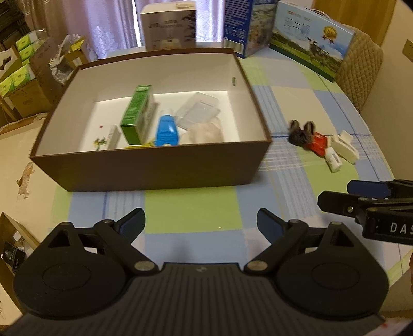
Prompt: Quick one: depth of the blue tube located at (167, 130)? Report lengths in inches. Tell me briefly.
Response: About 13.7 in from the camera.

Prompt: Find the depth of pixel (245, 129). Report lengths in inches. Tell me briefly.
Response: 12.7 in.

Prompt: Tell me: the small white tube located at (333, 161) or pixel (170, 240), which is nearer the camera? Answer in a sentence.
Response: Pretty sure it's pixel (170, 240).

Prompt: Determine whether the brown box located at (155, 170) is positioned at a distance of less than 20 in from the camera.
Response: yes

Prompt: Report the depth value at the green carton located at (135, 115). Report lengths in inches. Tell me briefly.
Response: 12.5 in.

Prompt: What's nearer the camera in this picture, pixel (40, 160) or the white flat pack located at (110, 136)? Answer in a sentence.
Response: Pixel (40, 160) is closer to the camera.

